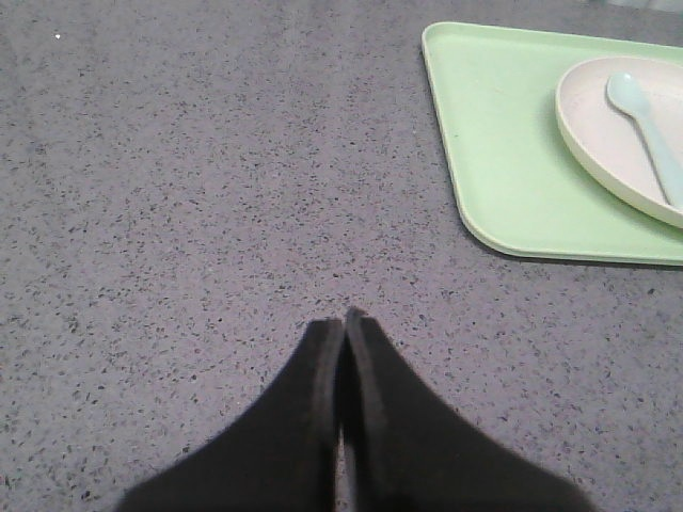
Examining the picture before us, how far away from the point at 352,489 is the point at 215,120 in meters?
0.33

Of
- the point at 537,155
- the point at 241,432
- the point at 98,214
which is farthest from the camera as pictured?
the point at 537,155

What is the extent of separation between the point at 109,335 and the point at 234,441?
21.3cm

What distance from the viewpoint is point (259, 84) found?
0.41 m

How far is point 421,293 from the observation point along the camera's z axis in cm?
29.9

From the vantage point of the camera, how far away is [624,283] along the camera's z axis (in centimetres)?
32.6

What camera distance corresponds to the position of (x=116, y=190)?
0.32 metres

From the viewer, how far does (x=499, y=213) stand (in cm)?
34.7

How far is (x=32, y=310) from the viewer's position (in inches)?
10.32

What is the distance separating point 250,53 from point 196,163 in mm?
137

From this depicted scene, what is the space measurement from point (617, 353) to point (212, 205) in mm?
248

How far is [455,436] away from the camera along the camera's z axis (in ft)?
0.24

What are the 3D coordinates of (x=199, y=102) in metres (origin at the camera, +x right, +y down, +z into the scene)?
(-0.105, -0.094, 0.384)

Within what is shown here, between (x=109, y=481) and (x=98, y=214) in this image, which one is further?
(x=98, y=214)

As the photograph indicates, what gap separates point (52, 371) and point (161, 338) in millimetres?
49

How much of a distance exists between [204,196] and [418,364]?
164 mm

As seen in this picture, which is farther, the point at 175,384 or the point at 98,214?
the point at 98,214

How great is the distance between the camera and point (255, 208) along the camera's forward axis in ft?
1.06

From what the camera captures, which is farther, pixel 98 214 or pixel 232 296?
pixel 98 214

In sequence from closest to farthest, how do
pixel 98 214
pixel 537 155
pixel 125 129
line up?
1. pixel 98 214
2. pixel 125 129
3. pixel 537 155

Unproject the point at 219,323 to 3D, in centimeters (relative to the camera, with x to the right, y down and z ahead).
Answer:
(-6.3, 4.7, 27.0)

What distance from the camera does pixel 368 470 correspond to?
0.228 feet

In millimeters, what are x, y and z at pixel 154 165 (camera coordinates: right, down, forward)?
(-121, -43, 337)
